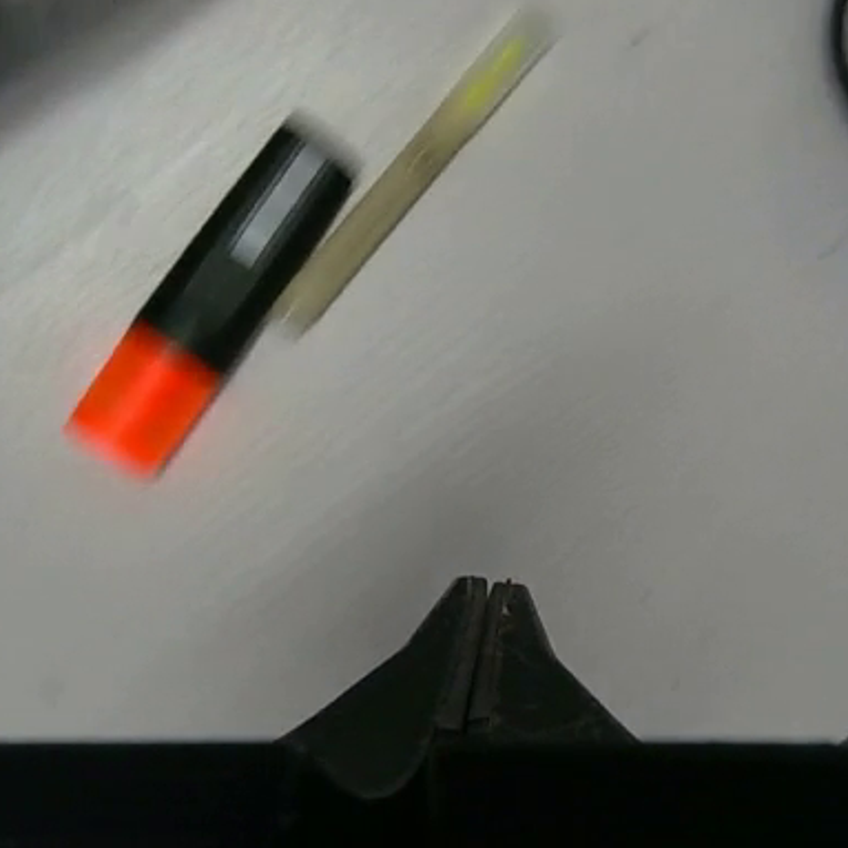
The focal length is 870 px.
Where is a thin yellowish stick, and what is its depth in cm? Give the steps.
Location: (410, 169)
Edges: (281, 325), (544, 16)
Size in pixels = sqrt((544 - 281)^2 + (325 - 16)^2) = 406 px
Real size ≈ 12.0 cm
Depth = focal length * real size / size in pixels = 870 * 12.0 / 406 = 25.7 cm
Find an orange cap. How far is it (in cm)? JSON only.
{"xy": [211, 297], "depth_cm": 23.3}
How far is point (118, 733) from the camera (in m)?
0.260
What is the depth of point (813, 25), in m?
0.279
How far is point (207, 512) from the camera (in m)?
0.256
